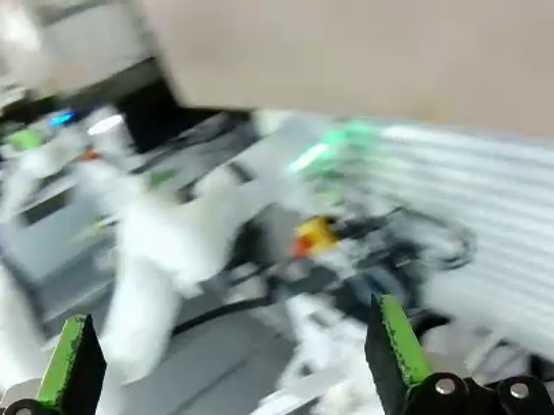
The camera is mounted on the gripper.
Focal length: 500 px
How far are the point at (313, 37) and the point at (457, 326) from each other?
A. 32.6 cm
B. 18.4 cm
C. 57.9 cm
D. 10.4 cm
C. 57.9 cm
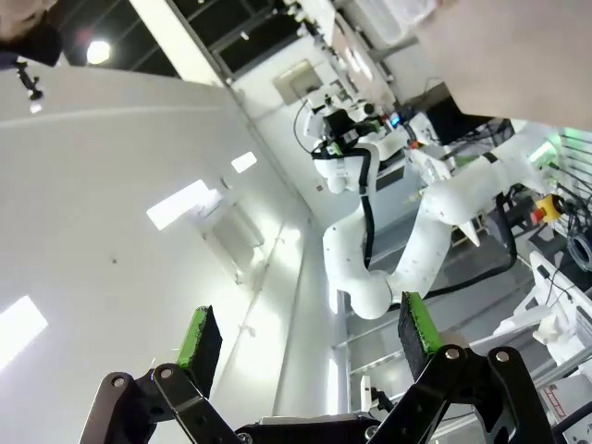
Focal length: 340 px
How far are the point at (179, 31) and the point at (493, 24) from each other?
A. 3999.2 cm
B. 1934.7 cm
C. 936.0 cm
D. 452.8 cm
D. 452.8 cm
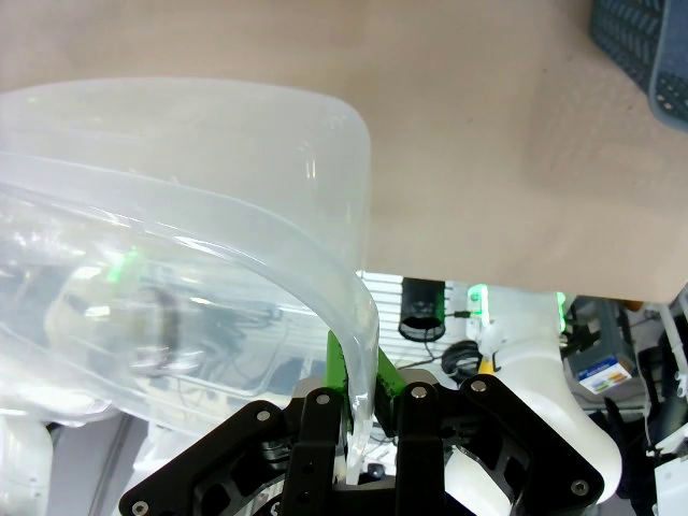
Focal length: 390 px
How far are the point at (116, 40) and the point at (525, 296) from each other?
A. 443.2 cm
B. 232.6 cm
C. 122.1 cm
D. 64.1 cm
D. 64.1 cm
